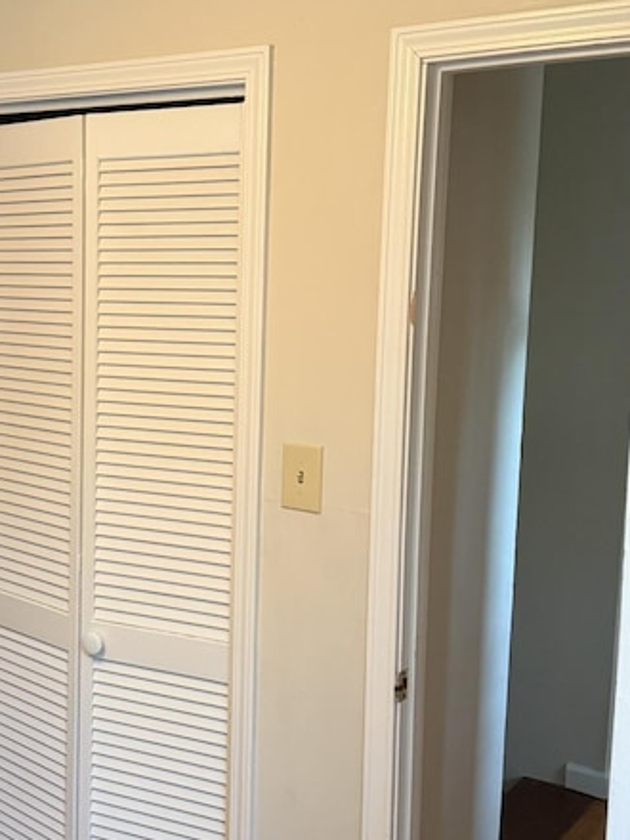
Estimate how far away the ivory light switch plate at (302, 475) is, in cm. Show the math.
Edges: (303, 445), (301, 512)
Real size ≈ 12.8 cm
Apparent size = √((303 − 301)² + (512 − 445)²) = 67 px
Focal length ≈ 1160 px
Depth = focal length × real size ÷ apparent size = 1160 × 12.8 ÷ 67 = 221.6 cm
